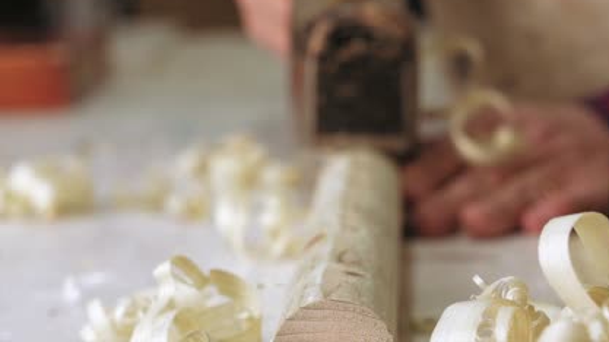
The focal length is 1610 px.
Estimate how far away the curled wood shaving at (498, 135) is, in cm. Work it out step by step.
Opposite edges: (484, 87), (484, 166)
Physical size: about 4.5 cm
Apparent size = 166 - 87 = 79 px
Distance from the camera = focal length * physical size / apparent size = 1610 * 4.5 / 79 = 91.7 cm
